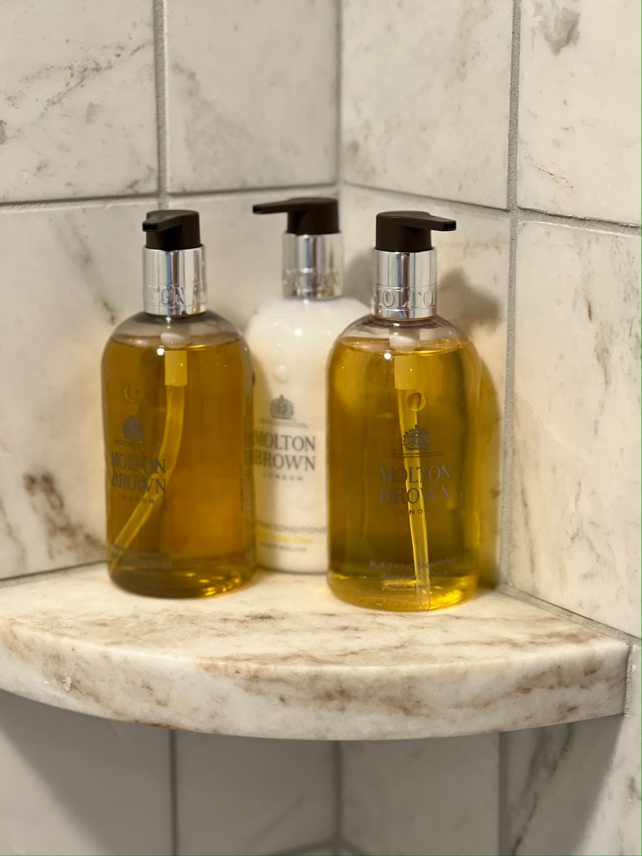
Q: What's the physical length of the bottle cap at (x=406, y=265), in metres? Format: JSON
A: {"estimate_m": 0.049}
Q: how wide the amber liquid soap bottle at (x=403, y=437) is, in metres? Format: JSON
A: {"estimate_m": 0.068}
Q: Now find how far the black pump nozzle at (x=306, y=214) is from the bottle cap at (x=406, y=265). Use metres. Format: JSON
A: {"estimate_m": 0.070}
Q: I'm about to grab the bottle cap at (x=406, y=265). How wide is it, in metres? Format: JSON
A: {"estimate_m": 0.028}
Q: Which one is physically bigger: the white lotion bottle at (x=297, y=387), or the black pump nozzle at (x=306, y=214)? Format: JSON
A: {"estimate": "white lotion bottle"}
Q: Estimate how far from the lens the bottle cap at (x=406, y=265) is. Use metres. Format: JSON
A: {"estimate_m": 0.812}
